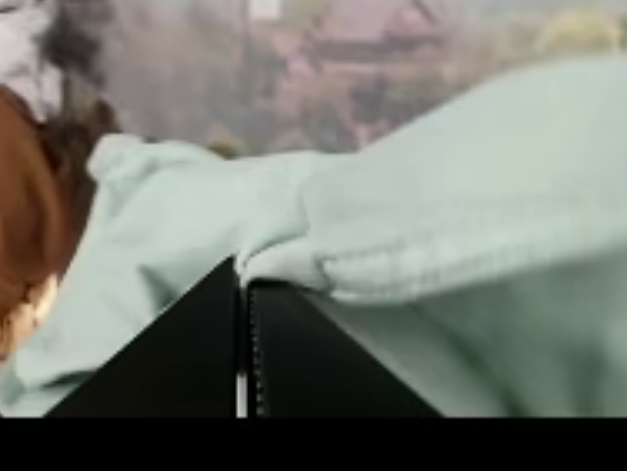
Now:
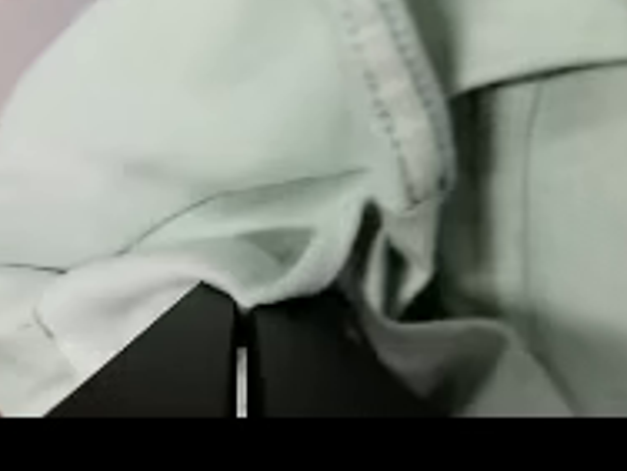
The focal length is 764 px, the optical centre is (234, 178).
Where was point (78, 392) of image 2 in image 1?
on the gripper
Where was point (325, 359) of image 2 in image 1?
on the gripper
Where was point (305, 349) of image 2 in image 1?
on the gripper
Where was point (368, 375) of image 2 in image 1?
on the gripper
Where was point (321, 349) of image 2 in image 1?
on the gripper
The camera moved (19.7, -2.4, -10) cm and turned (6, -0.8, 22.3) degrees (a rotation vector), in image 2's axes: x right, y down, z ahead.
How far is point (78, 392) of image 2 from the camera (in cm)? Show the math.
Same point in image 1: it moves with the camera, so can't triangulate
Depth by eye ~ 12.8 cm
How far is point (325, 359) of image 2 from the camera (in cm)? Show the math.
Same point in image 1: it moves with the camera, so can't triangulate
Depth by eye ~ 14.1 cm
